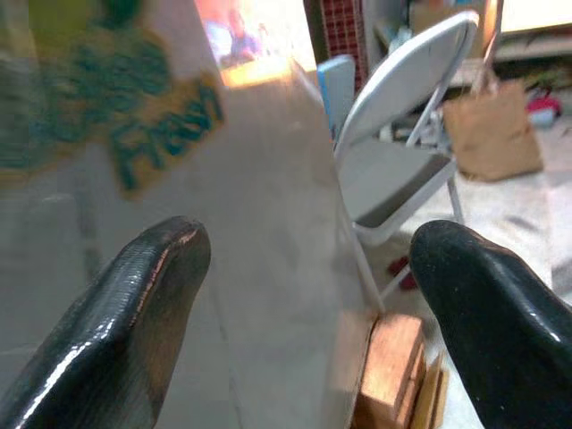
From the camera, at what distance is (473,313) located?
7.5 centimetres

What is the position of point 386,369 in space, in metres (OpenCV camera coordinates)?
(0.191, 0.303, 0.713)

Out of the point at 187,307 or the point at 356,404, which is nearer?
the point at 187,307

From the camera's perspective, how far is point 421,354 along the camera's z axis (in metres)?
0.78

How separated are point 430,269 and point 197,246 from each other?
5.8 cm

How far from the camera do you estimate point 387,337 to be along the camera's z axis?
0.76 meters

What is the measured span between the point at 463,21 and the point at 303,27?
0.37 m

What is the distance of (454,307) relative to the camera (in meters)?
0.08

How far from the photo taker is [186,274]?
0.08m

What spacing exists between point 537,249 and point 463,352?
1.20m

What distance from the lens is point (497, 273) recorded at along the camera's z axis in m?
0.07

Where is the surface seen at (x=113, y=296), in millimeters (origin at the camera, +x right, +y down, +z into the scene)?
(-30, 14, 63)

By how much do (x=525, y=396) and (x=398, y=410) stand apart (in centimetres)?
72.5

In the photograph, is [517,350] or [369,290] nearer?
[517,350]

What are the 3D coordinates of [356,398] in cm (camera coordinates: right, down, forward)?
(12.4, 34.0, 67.6)

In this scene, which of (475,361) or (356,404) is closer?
(475,361)

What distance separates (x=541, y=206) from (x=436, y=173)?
1.987 feet

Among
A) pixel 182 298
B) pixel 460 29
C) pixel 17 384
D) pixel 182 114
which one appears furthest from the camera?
pixel 460 29

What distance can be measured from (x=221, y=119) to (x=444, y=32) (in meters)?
0.51

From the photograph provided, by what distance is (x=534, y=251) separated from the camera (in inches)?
41.45

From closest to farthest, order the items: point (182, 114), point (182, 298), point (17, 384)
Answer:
point (17, 384), point (182, 298), point (182, 114)

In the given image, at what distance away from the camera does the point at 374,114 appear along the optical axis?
64.7 cm

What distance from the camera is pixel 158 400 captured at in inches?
2.76
